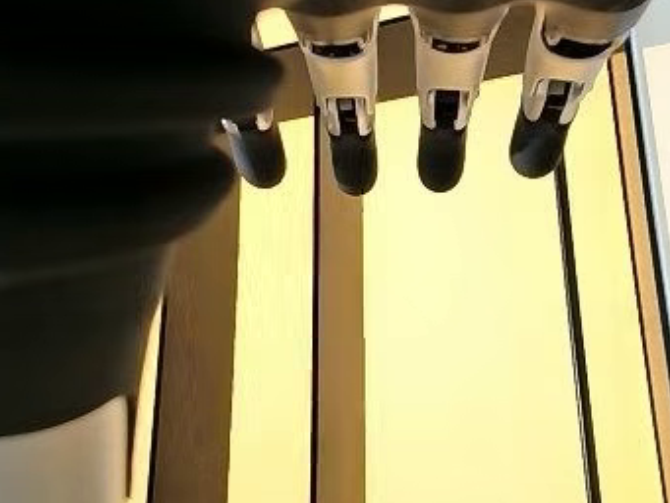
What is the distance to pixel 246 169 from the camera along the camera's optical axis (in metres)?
0.182

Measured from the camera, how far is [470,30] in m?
0.101

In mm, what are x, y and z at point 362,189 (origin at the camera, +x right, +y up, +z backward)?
(8, 18, -184)

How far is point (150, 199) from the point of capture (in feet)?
0.202

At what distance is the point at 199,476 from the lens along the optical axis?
0.730 meters

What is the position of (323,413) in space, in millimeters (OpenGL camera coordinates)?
(-13, -173, -646)

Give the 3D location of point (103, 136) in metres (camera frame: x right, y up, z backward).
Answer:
(-0.020, 0.010, -0.058)

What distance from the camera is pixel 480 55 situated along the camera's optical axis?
13.7 centimetres

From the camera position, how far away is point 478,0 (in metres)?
0.090

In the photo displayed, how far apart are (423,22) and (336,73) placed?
0.042m

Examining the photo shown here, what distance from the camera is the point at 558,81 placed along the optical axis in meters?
0.130

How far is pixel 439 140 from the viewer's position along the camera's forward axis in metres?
0.169

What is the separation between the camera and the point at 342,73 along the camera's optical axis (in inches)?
5.59
